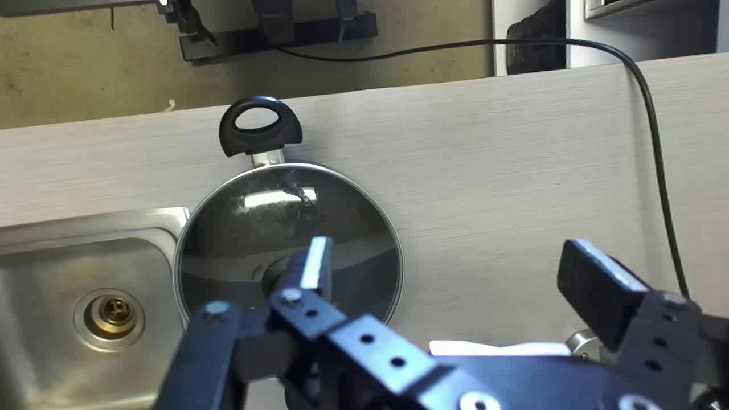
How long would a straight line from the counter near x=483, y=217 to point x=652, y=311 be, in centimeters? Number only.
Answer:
47.0
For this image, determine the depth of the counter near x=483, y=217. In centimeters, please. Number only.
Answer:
57.1
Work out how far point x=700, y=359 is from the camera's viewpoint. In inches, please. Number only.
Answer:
4.4
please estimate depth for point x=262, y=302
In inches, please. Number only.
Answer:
19.1
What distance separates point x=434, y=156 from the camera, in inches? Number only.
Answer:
21.6
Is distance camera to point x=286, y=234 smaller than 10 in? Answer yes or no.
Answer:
No
